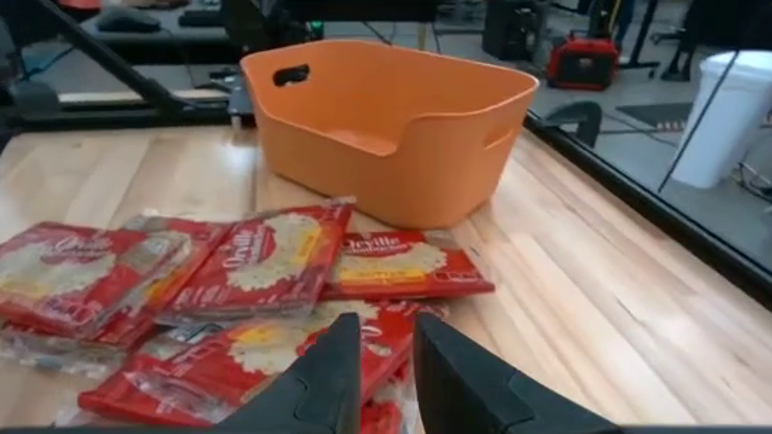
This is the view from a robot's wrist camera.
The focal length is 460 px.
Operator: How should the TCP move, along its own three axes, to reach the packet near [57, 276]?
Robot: 8.9 inches to the left, then 3.2 inches down, then 8.4 inches forward.
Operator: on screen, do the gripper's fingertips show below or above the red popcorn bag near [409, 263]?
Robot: Below.
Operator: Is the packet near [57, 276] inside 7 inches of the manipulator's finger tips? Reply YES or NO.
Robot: NO.
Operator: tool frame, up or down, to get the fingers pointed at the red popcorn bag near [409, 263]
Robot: Down.
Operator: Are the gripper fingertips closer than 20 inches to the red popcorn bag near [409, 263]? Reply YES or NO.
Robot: YES.
